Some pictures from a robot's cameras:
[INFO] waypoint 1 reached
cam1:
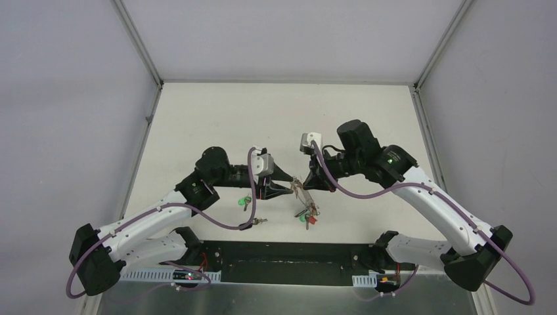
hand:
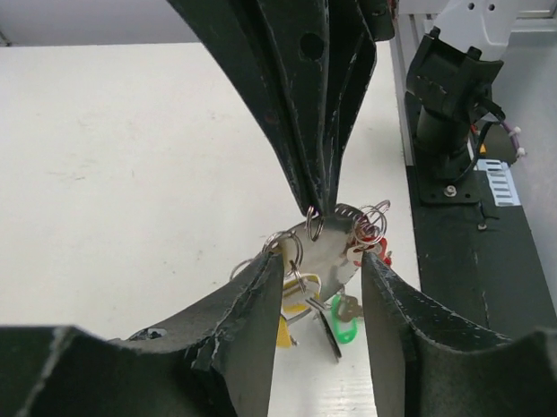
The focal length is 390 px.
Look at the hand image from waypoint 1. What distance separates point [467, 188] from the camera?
17.1 inches
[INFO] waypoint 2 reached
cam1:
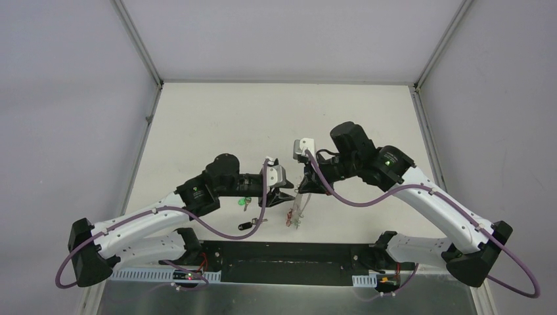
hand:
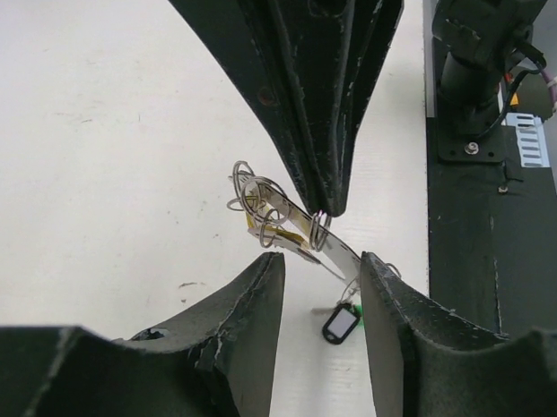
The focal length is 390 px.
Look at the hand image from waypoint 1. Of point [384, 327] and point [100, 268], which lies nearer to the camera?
point [384, 327]
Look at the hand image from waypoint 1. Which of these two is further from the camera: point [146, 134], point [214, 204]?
point [146, 134]
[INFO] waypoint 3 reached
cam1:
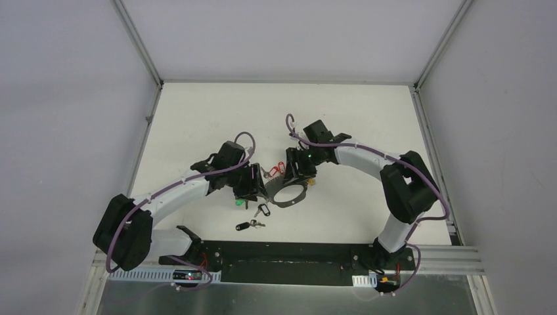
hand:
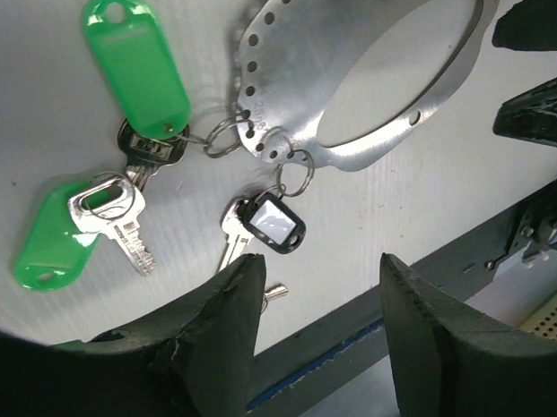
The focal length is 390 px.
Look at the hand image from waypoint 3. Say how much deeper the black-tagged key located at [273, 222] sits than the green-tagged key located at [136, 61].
2.7 inches
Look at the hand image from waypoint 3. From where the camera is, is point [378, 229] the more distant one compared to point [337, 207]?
yes
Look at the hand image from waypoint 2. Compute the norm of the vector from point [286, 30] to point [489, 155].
14.7 inches
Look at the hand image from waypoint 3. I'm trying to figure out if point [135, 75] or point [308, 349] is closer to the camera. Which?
point [135, 75]
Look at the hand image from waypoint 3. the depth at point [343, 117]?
7.7 inches
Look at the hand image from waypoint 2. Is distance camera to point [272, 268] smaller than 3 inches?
no
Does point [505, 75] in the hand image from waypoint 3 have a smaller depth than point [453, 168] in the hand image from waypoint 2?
yes
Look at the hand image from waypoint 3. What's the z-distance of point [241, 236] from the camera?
7.9 inches
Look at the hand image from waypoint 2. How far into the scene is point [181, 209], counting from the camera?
16.9 inches
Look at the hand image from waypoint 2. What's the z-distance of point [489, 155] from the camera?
15.3 inches
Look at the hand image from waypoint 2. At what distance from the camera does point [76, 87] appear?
21.1 inches
